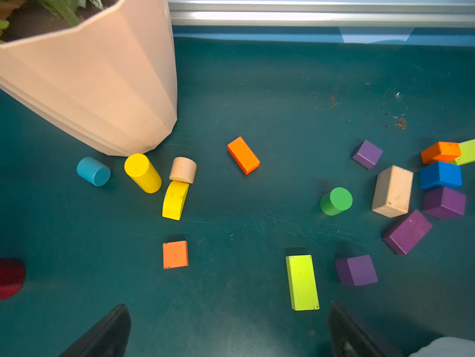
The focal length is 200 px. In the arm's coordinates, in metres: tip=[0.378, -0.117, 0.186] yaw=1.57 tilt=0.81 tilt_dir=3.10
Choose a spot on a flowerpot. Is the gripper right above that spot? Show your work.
Flowerpot: at (92, 75)
Spot straight below the gripper: (222, 283)
Error right in the image ≈ -0.107 m
Error up in the image ≈ 0.153 m
Image right, in the arm's axes = (cos(yaw), sin(yaw)) = (cos(1.57), sin(1.57)) = (0.001, 1.000)
Image up, in the arm's axes = (-sin(yaw), cos(yaw)) = (-1.000, 0.001)
Move = error right × image right + error up × image up = -0.107 × (0.001, 1.000) + 0.153 × (-1.000, 0.001) = (-0.153, -0.107) m
New position = tip + move = (0.378, -0.117) + (-0.153, -0.107) = (0.225, -0.224) m
Length of the move = √((-0.153)² + (-0.107)²) = 0.187 m
Lined up (within 0.02 m)? 0.187 ≥ 0.02, so no
